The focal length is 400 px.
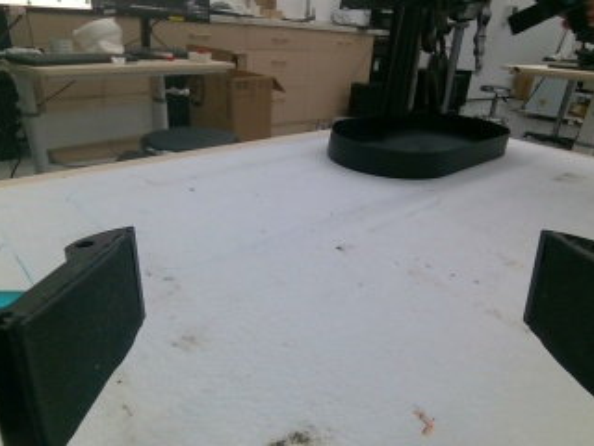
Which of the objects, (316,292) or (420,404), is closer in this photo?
(420,404)

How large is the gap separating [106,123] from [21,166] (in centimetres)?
56.8

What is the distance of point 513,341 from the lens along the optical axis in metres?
0.205

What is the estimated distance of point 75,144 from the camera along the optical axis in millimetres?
1819

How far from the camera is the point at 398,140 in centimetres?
58.4

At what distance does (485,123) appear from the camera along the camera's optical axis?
0.603 m

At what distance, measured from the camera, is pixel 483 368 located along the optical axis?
0.186m

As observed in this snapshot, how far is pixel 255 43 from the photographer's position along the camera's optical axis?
2792 mm

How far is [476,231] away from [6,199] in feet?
1.239

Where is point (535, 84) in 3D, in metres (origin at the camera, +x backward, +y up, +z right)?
(-3.901, 1.341, 2.311)

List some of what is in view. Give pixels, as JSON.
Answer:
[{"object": "tray", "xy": [414, 147]}]

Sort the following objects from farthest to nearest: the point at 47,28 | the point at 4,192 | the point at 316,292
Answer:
1. the point at 47,28
2. the point at 4,192
3. the point at 316,292

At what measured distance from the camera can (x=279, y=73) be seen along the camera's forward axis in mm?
2999

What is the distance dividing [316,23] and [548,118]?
2.500 meters

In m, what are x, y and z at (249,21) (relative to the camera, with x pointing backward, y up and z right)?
(-2.708, 1.359, -0.321)

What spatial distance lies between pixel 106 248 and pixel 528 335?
0.690 feet

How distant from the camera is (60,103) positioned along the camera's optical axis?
6.498 feet

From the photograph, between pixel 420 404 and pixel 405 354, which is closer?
pixel 420 404
